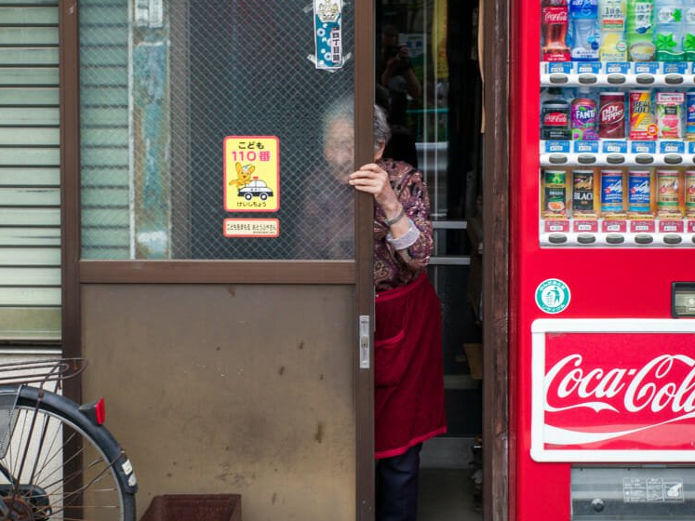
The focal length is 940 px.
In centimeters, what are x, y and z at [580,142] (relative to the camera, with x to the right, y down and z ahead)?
(89, -45, 367)

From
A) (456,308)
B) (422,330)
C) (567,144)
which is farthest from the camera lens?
(456,308)

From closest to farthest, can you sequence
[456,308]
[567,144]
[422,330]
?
[567,144] → [422,330] → [456,308]

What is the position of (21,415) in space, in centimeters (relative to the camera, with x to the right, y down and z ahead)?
(-148, 70, 421)

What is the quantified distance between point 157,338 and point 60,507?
80 centimetres

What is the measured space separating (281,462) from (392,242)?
1.05m

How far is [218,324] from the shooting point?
3.92m

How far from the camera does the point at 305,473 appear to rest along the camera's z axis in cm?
396

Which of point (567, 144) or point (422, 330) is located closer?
point (567, 144)

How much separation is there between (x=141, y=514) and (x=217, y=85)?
6.05 feet

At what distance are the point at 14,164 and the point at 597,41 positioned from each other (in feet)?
8.18

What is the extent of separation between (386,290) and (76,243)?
4.48ft

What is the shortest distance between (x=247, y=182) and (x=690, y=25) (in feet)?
6.04

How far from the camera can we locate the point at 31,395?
3.58 m

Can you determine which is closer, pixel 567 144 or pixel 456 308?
pixel 567 144

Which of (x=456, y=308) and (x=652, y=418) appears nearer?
(x=652, y=418)

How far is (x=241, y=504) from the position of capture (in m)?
3.93

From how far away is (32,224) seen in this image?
4.12 meters

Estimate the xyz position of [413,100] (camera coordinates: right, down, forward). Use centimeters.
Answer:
(41, -99, 586)

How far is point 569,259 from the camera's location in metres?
3.66

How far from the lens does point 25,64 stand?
4.06 m

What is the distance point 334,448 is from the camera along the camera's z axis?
396 centimetres

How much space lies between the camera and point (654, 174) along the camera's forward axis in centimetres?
373
